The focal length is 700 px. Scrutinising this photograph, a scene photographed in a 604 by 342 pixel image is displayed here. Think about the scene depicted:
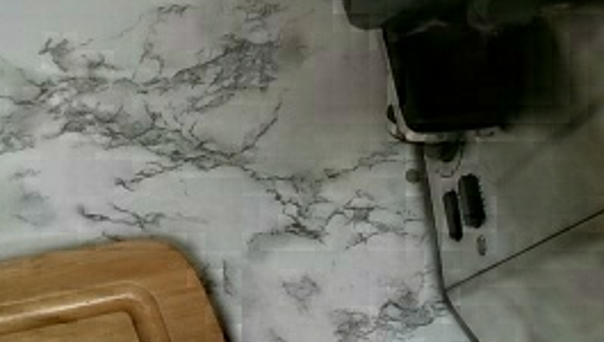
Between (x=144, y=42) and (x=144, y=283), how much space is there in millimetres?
103

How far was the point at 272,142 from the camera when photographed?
0.913ft

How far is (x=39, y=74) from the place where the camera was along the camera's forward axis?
27.4 centimetres

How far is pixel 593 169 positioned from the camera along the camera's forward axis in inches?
6.07

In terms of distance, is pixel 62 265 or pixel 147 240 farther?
pixel 147 240

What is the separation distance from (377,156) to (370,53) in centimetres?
4.6

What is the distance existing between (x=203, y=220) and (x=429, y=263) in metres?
0.088

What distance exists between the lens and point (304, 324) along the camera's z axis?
0.257 metres

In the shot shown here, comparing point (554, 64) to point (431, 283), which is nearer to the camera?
point (554, 64)

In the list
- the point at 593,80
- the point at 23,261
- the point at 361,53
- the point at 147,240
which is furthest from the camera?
the point at 361,53

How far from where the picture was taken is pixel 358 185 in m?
0.277

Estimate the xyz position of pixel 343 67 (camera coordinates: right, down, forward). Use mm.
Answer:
(17, -43, 293)

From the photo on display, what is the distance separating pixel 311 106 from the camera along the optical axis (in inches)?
11.25

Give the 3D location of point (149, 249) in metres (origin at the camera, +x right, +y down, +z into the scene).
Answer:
(-0.052, 0.027, 0.239)

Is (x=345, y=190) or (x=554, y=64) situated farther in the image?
(x=345, y=190)

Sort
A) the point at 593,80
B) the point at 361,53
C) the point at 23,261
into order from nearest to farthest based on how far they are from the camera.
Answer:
the point at 593,80, the point at 23,261, the point at 361,53

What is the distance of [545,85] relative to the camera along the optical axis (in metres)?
0.169

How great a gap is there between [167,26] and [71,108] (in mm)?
52

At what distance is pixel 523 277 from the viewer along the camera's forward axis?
192 mm

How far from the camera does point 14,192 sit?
25.8cm

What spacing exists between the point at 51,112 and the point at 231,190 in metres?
0.075

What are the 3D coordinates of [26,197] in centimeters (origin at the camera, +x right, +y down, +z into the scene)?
(-10.1, 1.0, 25.8)

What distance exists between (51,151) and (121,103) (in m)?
0.032
